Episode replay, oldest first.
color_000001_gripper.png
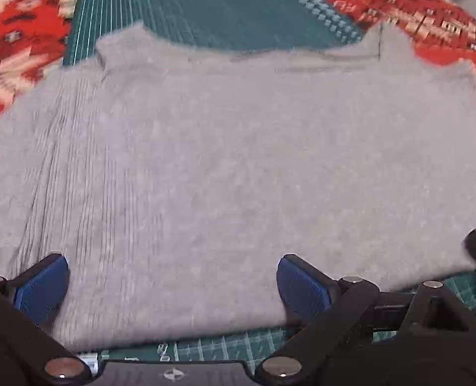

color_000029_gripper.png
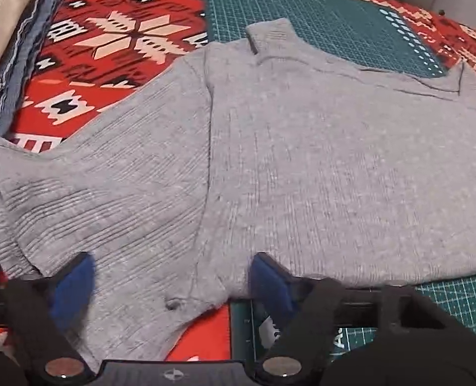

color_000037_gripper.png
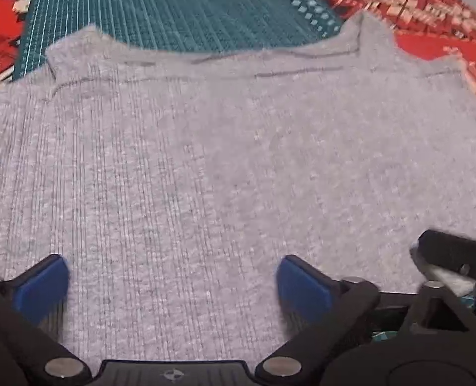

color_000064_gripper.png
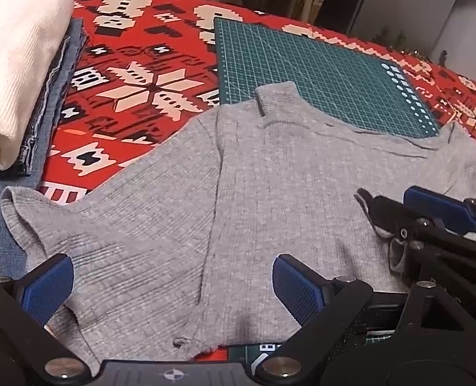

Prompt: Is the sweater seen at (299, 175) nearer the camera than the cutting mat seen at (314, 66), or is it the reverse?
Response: the sweater

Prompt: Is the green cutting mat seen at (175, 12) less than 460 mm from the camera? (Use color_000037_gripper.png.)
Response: yep

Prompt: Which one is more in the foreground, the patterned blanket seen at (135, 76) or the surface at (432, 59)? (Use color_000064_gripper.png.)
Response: the patterned blanket seen at (135, 76)

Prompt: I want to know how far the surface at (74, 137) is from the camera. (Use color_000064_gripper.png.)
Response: approx. 260 mm

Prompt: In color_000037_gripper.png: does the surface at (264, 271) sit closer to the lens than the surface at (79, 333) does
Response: nope

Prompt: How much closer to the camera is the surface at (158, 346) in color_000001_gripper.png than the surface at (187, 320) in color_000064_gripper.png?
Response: 56 mm

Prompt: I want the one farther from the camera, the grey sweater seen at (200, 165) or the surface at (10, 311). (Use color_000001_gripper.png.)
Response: the grey sweater seen at (200, 165)

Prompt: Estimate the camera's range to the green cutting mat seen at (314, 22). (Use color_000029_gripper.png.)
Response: approx. 367 mm

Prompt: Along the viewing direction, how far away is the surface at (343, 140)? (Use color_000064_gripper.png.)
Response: approx. 321 mm

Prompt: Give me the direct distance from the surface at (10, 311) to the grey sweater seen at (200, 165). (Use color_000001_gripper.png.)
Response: approx. 133 mm

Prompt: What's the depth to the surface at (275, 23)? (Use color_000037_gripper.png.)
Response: approx. 306 mm

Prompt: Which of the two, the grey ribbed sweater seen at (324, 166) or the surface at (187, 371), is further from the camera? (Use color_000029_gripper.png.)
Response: the grey ribbed sweater seen at (324, 166)

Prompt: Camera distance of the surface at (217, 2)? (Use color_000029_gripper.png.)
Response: approx. 346 mm

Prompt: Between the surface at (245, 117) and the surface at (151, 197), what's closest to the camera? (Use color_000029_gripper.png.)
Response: the surface at (151, 197)

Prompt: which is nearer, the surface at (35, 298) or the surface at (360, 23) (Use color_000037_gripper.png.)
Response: the surface at (35, 298)

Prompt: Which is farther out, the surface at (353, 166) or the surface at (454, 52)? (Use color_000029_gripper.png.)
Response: the surface at (454, 52)

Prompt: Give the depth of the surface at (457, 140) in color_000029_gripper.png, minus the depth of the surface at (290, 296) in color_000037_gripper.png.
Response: 144 mm

